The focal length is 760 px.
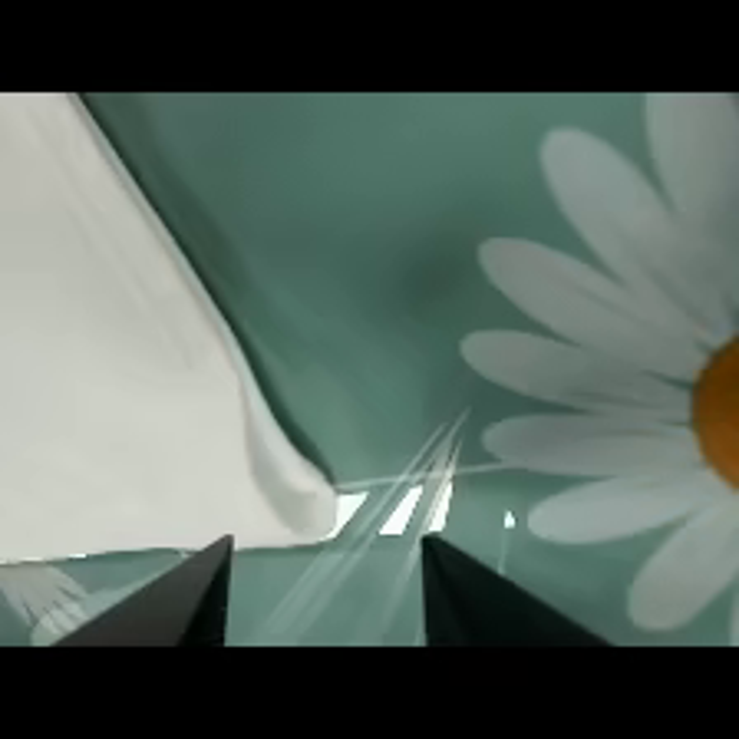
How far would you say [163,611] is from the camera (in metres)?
0.143

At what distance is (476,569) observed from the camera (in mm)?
170

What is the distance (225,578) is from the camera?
0.181m

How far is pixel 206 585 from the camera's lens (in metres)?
0.160

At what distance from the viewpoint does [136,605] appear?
0.479 ft

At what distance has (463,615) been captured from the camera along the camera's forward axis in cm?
15.9

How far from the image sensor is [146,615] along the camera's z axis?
141 millimetres

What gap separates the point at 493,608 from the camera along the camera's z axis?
0.486 ft

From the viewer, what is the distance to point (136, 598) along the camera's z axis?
14.9 centimetres
